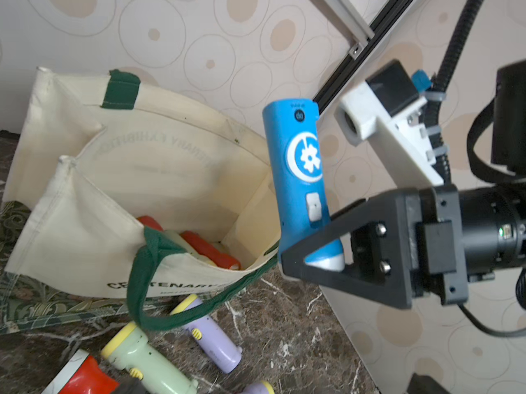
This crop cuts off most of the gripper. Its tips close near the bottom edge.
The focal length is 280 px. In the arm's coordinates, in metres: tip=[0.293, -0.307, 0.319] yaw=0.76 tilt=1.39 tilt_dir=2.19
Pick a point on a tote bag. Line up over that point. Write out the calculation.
Tote bag: pixel (140, 160)
Where the gripper would land: below the picture
Error right in the picture ≈ -0.102 m
Error up in the picture ≈ 0.307 m
Picture right, in the arm's axes = (cos(yaw), sin(yaw)) = (cos(0.76), sin(0.76)) = (0.725, 0.689)
Picture up, in the arm's axes = (-sin(yaw), cos(yaw)) = (-0.689, 0.725)
Move = error right × picture right + error up × picture up = -0.102 × (0.725, 0.689) + 0.307 × (-0.689, 0.725) = (-0.285, 0.152) m
Goal = tip + move = (0.293, -0.307) + (-0.285, 0.152) = (0.008, -0.155) m
Length of the move = √((-0.285)² + 0.152²) = 0.323 m
Lined up before the move (within 0.02 m)? 0.323 ≥ 0.02, so no
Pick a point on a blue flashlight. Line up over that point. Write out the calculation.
Blue flashlight: pixel (300, 174)
Where the gripper would land: below the picture
Error right in the picture ≈ 0.007 m
Error up in the picture ≈ 0.125 m
Picture right, in the arm's axes = (cos(yaw), sin(yaw)) = (cos(0.76), sin(0.76)) = (0.725, 0.689)
Picture up, in the arm's axes = (-sin(yaw), cos(yaw)) = (-0.689, 0.725)
Move = error right × picture right + error up × picture up = 0.007 × (0.725, 0.689) + 0.125 × (-0.689, 0.725) = (-0.081, 0.095) m
Goal = tip + move = (0.293, -0.307) + (-0.081, 0.095) = (0.212, -0.212) m
Length of the move = √((-0.081)² + 0.095²) = 0.125 m
Lined up before the move (within 0.02 m)? 0.125 ≥ 0.02, so no
